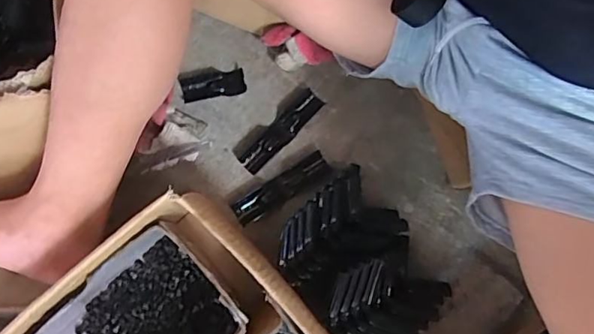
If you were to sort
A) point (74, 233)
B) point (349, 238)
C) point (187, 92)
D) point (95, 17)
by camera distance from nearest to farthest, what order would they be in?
point (95, 17) → point (74, 233) → point (349, 238) → point (187, 92)

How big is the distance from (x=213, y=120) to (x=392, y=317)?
0.32m

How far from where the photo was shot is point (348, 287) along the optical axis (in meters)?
0.52

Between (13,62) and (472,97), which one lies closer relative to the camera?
(472,97)

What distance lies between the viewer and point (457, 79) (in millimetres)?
489

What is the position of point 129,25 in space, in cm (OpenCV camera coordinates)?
(-14.6, -12.3, 41.8)

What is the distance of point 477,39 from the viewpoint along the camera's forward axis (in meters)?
0.42

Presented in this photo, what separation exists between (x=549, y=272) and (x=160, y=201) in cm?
36.8

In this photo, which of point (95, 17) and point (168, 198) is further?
point (168, 198)

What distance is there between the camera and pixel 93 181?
1.597 feet

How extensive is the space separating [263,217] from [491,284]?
0.29 meters

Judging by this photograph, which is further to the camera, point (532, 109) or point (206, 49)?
point (206, 49)

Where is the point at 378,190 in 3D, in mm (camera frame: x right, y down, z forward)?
(102, 28, 631)

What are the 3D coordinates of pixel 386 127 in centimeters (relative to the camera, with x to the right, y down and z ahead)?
(11.7, -5.3, 64.8)

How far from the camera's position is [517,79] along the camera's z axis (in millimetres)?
429

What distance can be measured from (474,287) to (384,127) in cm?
22.5

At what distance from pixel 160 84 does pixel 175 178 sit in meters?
0.18

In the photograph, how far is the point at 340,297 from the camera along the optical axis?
20.37 inches

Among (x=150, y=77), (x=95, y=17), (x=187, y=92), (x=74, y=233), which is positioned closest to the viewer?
(x=95, y=17)

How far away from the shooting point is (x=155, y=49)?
44.3 centimetres

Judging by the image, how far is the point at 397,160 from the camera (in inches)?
25.20

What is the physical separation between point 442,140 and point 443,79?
150 mm

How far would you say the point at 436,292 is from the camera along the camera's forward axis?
592 millimetres
